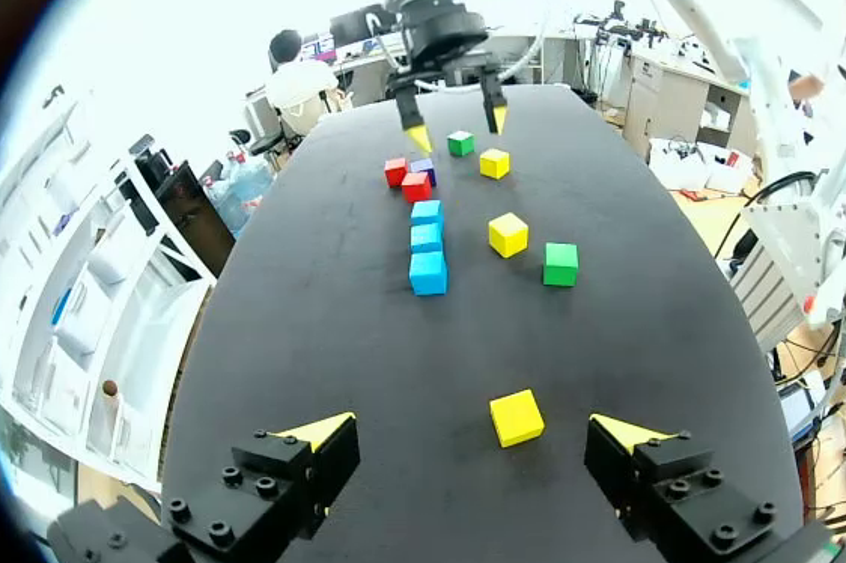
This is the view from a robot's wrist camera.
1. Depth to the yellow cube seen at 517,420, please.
About 20.4 centimetres
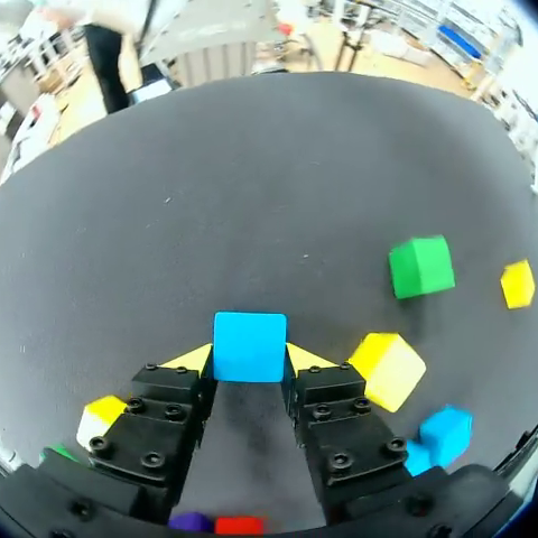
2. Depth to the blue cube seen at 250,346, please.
About 8.9 centimetres
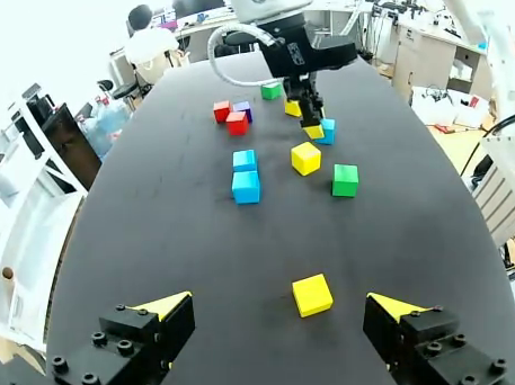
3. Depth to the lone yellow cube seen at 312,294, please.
About 20.5 centimetres
